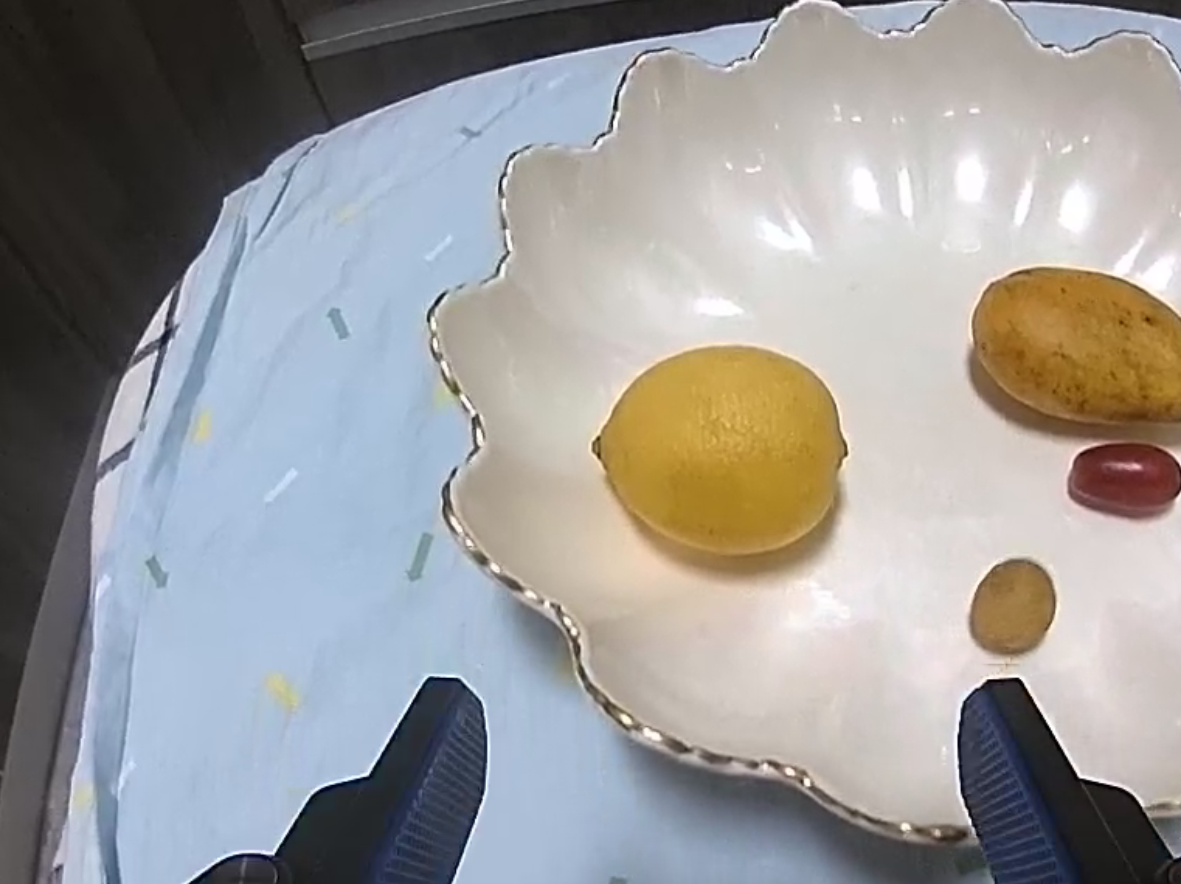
the white scalloped bowl compared to the brownish-yellow oval fruit at column 1063, row 340, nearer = The brownish-yellow oval fruit.
the yellow lemon at column 719, row 444 grasp width = 2.3 in.
camera depth of the yellow lemon at column 719, row 444 = 9.0 in.
